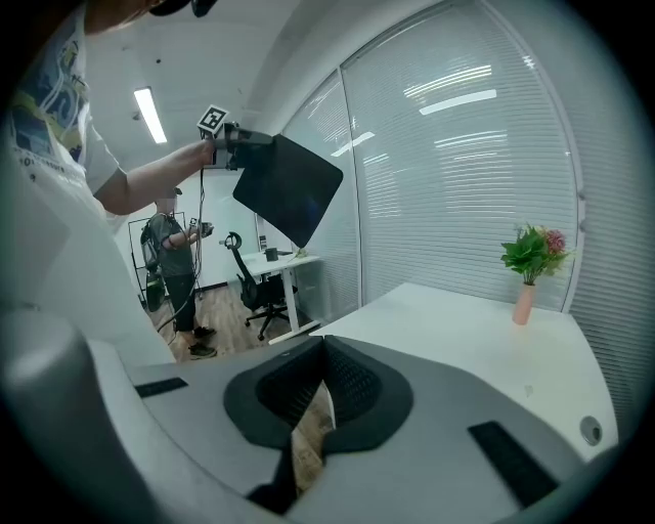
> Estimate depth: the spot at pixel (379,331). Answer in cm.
It's roughly 45.4cm from the lens.
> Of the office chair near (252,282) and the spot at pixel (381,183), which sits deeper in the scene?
Probably the office chair near (252,282).
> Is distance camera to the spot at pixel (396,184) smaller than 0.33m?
no
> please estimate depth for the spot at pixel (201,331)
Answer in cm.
Estimated at 151.4cm.
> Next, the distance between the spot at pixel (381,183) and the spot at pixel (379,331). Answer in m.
~0.816m
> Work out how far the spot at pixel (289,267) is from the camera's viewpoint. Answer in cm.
The spot at pixel (289,267) sits about 144.4cm away.
